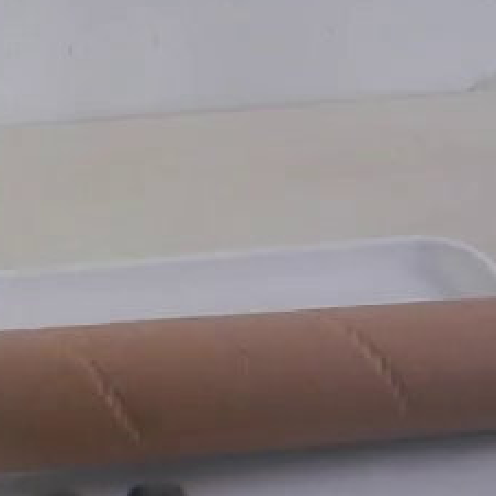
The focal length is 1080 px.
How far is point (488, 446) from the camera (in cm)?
41.0
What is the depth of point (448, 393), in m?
0.387
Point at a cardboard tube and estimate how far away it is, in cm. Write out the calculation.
Pixel: (93, 396)
Endpoints: (267, 315), (276, 448)
Size in the image = √((276 - 267)² + (448 - 315)²) = 133 px
Physical size ≈ 4.8 cm
Distance = focal length × physical size / size in the image = 1080 × 4.8 / 133 = 39.0 cm
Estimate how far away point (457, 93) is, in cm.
71.0
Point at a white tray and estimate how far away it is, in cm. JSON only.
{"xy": [444, 490], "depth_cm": 39.1}
